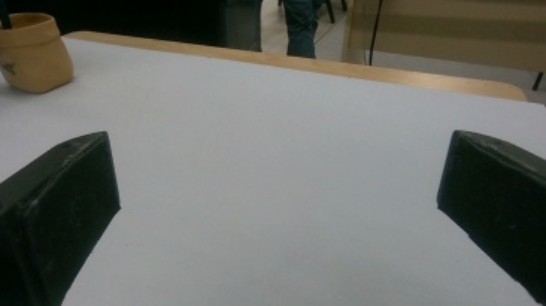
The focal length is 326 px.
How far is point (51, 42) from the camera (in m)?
0.38
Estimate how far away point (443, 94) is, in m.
0.35
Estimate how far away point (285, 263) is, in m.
0.19
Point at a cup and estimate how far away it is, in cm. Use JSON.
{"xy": [30, 53], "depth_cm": 36.7}
